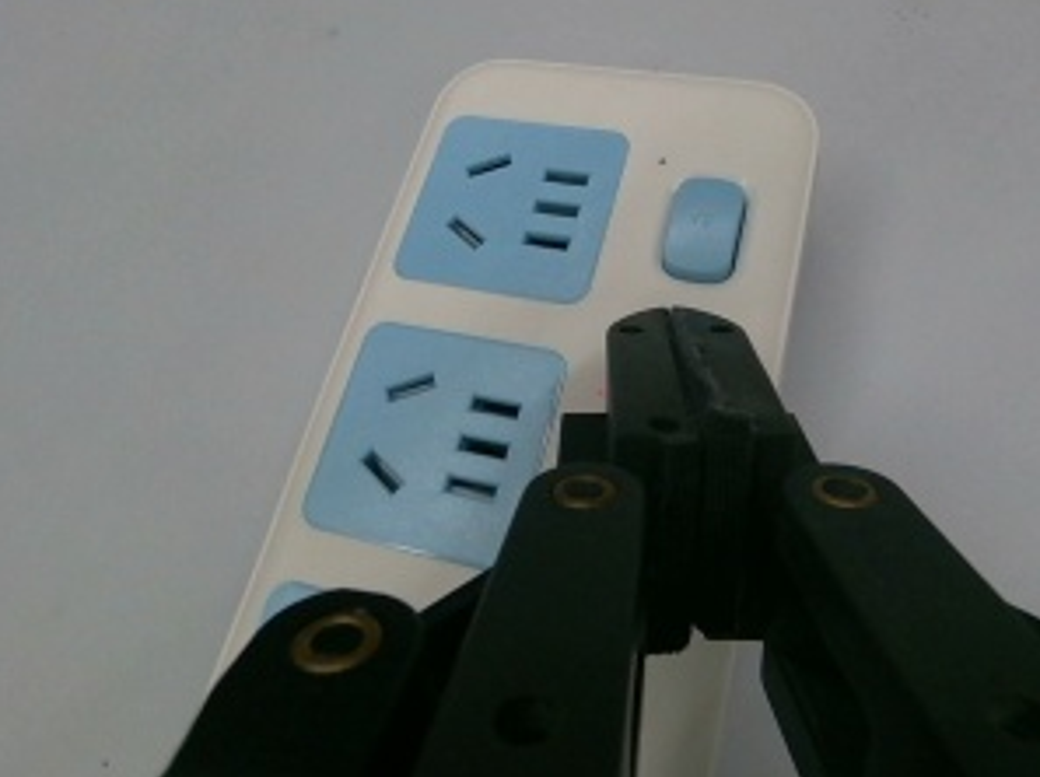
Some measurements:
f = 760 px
Prompt: What's the distance to the small blue rocker switch from the camera position?
Response: roughly 12.4 centimeters

Prompt: The small blue rocker switch: how wide?
Response: roughly 1.2 centimeters

